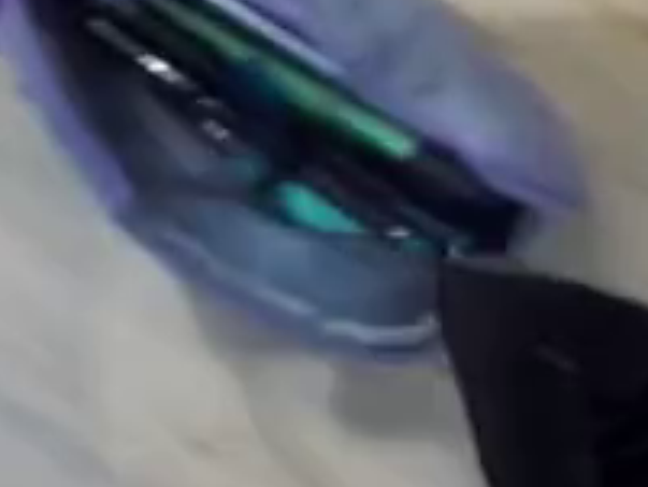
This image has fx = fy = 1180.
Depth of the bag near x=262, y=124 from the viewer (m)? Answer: 0.39 meters
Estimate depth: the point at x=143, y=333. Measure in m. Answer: 0.45 meters
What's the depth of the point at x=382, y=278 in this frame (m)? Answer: 0.37 meters
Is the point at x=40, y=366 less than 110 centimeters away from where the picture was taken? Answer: yes
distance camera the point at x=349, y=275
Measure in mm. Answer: 369 millimeters
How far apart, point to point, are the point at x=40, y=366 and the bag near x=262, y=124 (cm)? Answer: 14 centimeters
